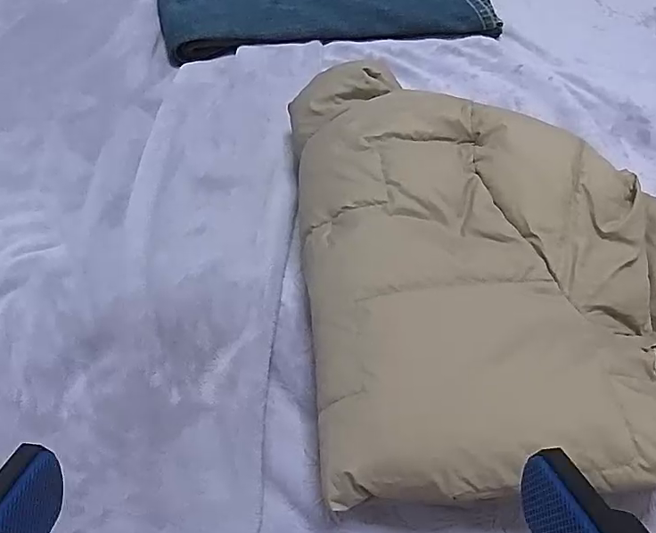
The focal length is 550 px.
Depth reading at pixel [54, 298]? around 40.9 cm
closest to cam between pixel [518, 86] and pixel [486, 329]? pixel [486, 329]
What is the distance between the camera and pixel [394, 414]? around 29.3 cm
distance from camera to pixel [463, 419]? around 28.3 cm
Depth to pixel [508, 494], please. around 27.5 cm
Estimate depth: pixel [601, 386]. around 28.4 cm
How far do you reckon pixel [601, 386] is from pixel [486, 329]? around 7.7 cm
